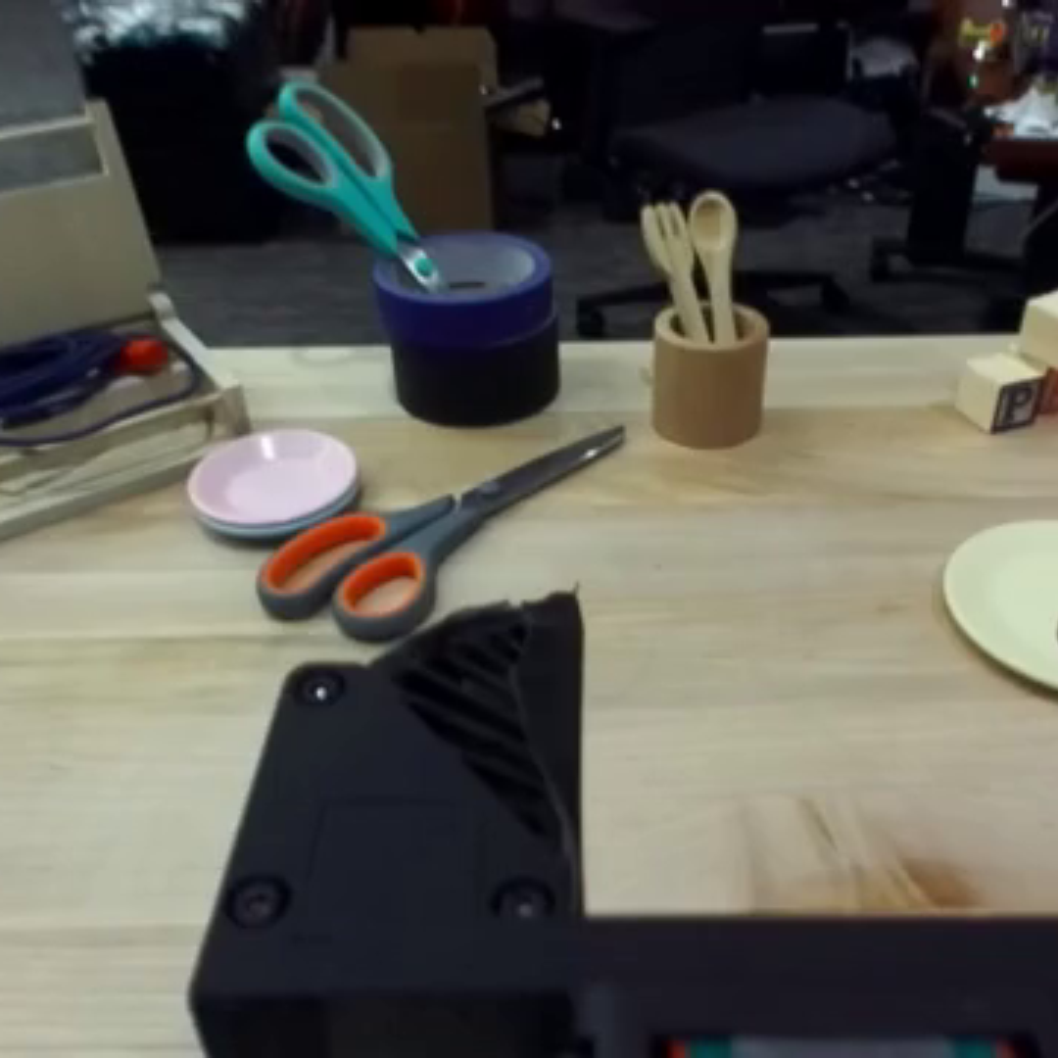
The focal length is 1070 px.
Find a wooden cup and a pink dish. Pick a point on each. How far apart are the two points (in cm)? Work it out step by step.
Wooden cup: at (712, 377), depth ≈ 53.9 cm
Pink dish: at (280, 471), depth ≈ 53.3 cm
Offset in the image plane ≈ 22.1 cm
Depth offset = 53.9 − 53.3 = 0.6 cm
Total distance = √(offset in the image plane² + depth offset²) = √(22.1² + 0.6²) = 22.1 cm
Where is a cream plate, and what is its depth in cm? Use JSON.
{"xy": [1024, 568], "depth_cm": 47.4}
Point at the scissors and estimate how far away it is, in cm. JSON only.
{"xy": [360, 562], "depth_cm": 46.9}
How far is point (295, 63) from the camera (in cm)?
354.7
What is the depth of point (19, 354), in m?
0.546
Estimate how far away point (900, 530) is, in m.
0.500
